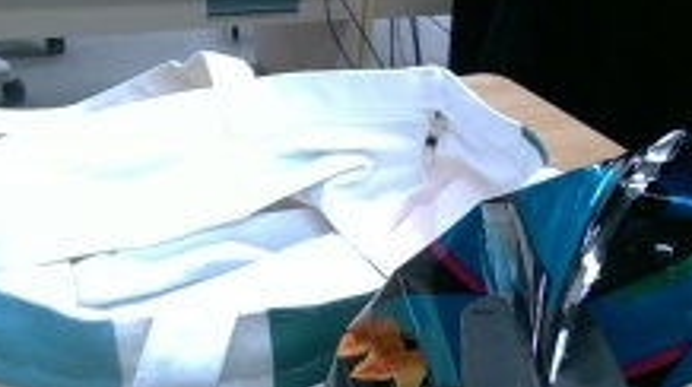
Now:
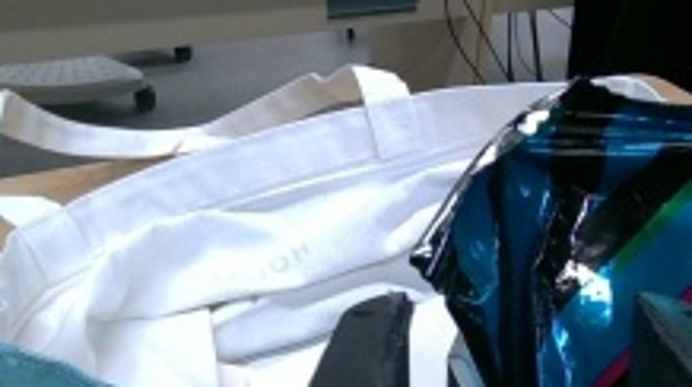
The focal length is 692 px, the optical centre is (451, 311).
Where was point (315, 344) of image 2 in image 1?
[170, 292]
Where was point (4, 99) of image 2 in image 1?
out of view
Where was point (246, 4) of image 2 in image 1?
out of view
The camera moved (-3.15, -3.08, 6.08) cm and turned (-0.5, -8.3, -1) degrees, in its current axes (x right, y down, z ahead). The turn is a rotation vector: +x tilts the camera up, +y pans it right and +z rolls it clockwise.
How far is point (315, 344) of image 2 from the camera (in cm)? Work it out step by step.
Match in image 1: (170, 292)
Lens distortion: small
Without the rotation = (170, 292) rotated by (0.5, 8.3, 1) degrees = (281, 283)
Disparity in y = 283 − 344 = -61 px
Pixels from centre = 283 − 311 = -28 px
Depth = (focal length × move down − pixels from centre × move ahead) / disparity = (692 × (-3.08) − (-28) × 6.08) / (-61) = (-2131.36 − (-170.24)) / (-61) = -1961.12 / (-61) = 32.1 cm
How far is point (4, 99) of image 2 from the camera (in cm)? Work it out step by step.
Match in image 1: out of view, so can't triangulate
Depth by eye ≈ 34.9 cm
